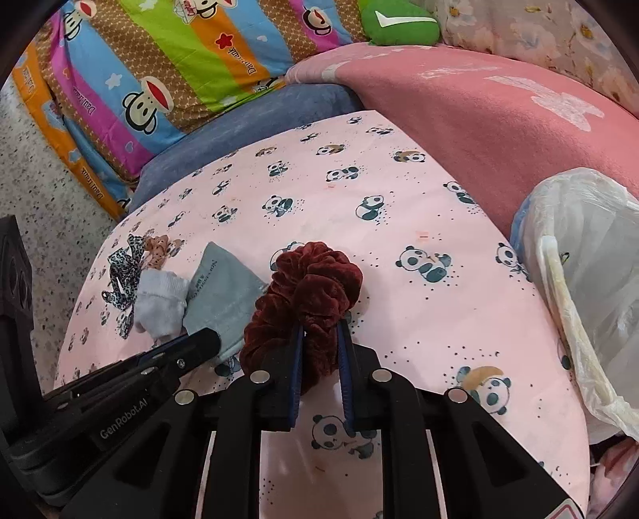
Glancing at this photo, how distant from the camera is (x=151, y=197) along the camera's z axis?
1.634ft

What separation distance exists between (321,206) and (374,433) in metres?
0.183

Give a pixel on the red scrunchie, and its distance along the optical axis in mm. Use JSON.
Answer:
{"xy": [312, 288], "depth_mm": 120}

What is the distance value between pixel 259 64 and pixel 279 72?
0.103m

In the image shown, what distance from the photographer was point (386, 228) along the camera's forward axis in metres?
0.182

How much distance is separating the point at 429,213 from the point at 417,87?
34.3 cm

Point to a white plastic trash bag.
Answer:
(591, 272)

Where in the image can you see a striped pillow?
(168,68)

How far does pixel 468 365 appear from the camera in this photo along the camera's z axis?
10.8 cm

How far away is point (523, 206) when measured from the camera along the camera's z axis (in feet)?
0.578

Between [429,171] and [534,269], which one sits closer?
[534,269]

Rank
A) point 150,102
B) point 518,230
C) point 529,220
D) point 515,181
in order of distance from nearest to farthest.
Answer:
1. point 529,220
2. point 518,230
3. point 515,181
4. point 150,102

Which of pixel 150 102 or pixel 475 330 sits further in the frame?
pixel 150 102

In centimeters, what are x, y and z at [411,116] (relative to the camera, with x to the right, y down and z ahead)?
(18.4, -31.1, 41.3)

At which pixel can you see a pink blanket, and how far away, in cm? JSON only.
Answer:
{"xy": [479, 104], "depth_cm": 24.9}

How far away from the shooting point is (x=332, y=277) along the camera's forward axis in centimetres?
12.8

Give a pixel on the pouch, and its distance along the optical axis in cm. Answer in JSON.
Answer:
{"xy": [224, 288], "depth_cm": 17.1}

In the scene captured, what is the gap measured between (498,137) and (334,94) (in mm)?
484

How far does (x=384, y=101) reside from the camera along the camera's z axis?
18.04 inches

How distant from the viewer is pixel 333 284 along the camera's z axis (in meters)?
0.121

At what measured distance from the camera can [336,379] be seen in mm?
128

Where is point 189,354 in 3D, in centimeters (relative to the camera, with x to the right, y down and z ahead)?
(-7.4, 4.8, 11.9)
